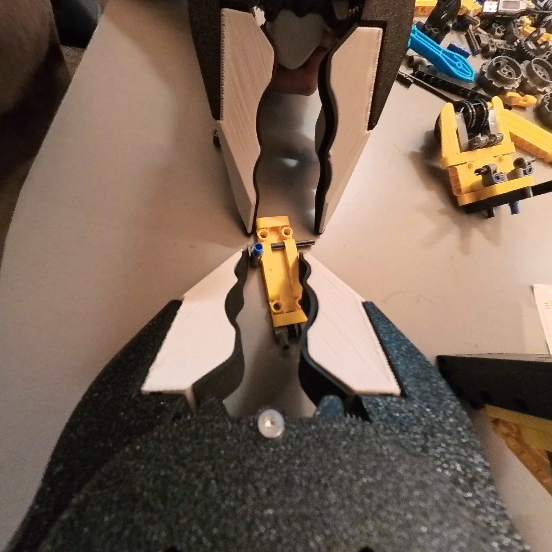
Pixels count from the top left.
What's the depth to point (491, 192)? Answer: 17.2 centimetres
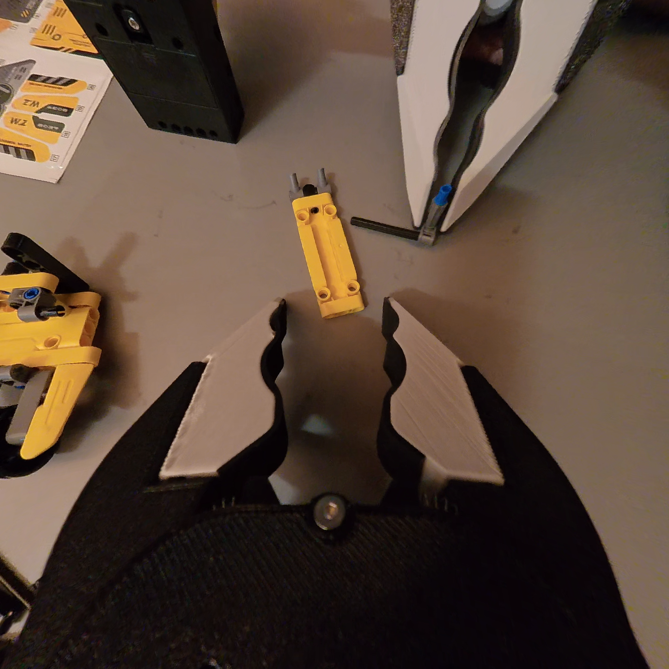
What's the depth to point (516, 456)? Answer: 6.6 centimetres
